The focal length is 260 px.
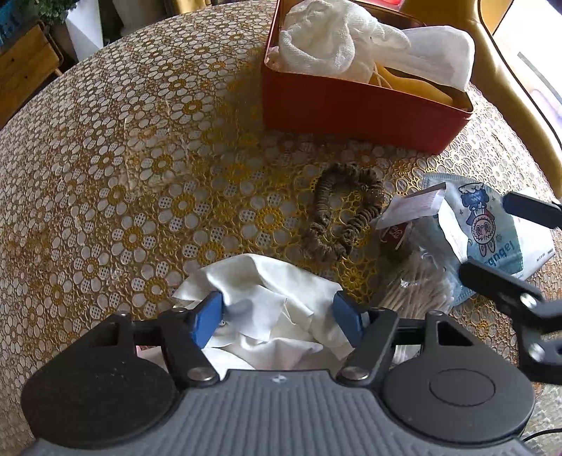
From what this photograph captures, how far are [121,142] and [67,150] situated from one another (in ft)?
0.259

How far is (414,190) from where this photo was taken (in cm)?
20.0

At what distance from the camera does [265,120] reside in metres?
0.209

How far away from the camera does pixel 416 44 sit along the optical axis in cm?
17.0

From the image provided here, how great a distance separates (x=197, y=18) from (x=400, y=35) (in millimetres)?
293

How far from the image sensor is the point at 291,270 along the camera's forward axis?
0.531ft

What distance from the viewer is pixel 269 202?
0.193m

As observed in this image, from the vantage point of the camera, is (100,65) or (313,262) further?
(100,65)

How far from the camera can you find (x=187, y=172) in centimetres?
19.9

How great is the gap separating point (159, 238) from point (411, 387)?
18.3cm

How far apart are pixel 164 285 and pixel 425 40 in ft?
1.004

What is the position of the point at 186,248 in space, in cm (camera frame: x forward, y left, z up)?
(18.2, 6.6, -1.1)

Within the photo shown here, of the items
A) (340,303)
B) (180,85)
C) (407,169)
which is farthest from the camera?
(180,85)

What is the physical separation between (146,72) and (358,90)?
0.244m

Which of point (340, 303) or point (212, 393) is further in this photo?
point (340, 303)

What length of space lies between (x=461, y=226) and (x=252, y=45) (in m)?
0.290

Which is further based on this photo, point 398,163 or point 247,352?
point 398,163

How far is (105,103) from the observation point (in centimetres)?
22.6

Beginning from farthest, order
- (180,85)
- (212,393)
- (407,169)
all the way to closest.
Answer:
(180,85)
(407,169)
(212,393)

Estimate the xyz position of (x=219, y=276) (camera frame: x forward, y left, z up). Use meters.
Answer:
(0.152, 0.035, -0.025)

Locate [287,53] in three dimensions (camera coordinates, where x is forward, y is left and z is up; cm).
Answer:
(14.5, -0.6, 12.0)

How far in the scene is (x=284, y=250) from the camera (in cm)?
18.3

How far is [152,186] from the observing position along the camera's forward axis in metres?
0.195
